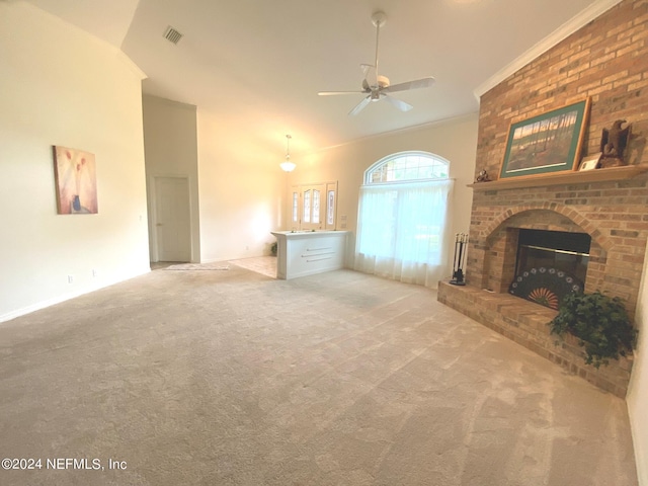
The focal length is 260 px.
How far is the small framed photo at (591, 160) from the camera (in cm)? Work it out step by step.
Endpoints: (578, 170), (601, 152)
True span ≈ 26.2 cm
Apparent span = √((601 - 578)² + (170 - 152)²) = 29 px
Distance = focal length × true span / apparent span = 260 × 26.2 / 29 = 234.9 cm
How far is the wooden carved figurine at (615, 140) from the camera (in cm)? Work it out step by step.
Endpoints: (618, 119), (610, 166)
True span ≈ 39.9 cm
Apparent span = √((618 - 610)² + (166 - 119)²) = 48 px
Distance = focal length × true span / apparent span = 260 × 39.9 / 48 = 216.1 cm
